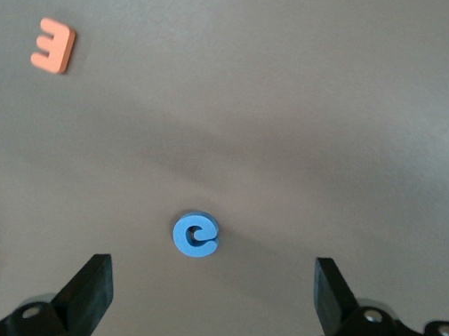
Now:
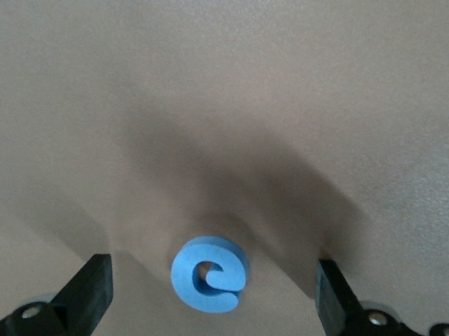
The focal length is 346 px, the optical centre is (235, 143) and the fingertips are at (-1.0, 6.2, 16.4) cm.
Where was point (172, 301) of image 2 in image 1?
[174, 252]
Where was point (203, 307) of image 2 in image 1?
[194, 253]
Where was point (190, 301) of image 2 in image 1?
[185, 251]
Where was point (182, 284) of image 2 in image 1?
[180, 240]
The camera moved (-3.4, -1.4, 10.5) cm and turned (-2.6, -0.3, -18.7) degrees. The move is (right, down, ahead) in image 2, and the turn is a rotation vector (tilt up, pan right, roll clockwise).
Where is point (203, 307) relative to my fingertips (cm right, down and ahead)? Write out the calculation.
Match in image 1: (194, 253)
Lens distortion: small
Corrected for the turn = (194, 253) rotated by (2.6, 0.3, 18.7) degrees = (166, 218)
Disparity in y = 218 - 307 = -89 px
Pixels from centre = 218 - 143 = 75 px
Depth = (focal length * move down - pixels from centre * move ahead) / disparity = (346 * (-1.4) - 75 * 10.5) / (-89) = (-484.4 - 787.5) / (-89) = -1271.9 / (-89) = 14.3 cm
Right of the camera = (x - centre x) * depth / focal length = (203 - 235) * 14.3 / 346 = -1.3 cm
Down from the camera = (y - centre y) * depth / focal length = (307 - 143) * 14.3 / 346 = 6.8 cm
Offset = (right, down, depth) - fingertips = (-1.3, 6.8, 14.3) - (-1.0, 6.2, 16.4) = (-0.3, 0.6, -2.1) cm
Between the fingers? yes
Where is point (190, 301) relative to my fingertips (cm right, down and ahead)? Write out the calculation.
Match in image 1: (185, 251)
Lens distortion: small
Corrected for the turn = (185, 251) rotated by (2.6, 0.3, 18.7) degrees = (158, 213)
Disparity in y = 213 - 301 = -88 px
Pixels from centre = 213 - 143 = 70 px
Depth = (focal length * move down - pixels from centre * move ahead) / disparity = (346 * (-1.4) - 70 * 10.5) / (-88) = (-484.4 - 735) / (-88) = -1219.4 / (-88) = 13.9 cm
Right of the camera = (x - centre x) * depth / focal length = (190 - 235) * 13.9 / 346 = -1.8 cm
Down from the camera = (y - centre y) * depth / focal length = (301 - 143) * 13.9 / 346 = 6.3 cm
Offset = (right, down, depth) - fingertips = (-1.8, 6.3, 13.9) - (-1.0, 6.2, 16.4) = (-0.8, 0.1, -2.5) cm
Between the fingers? maybe
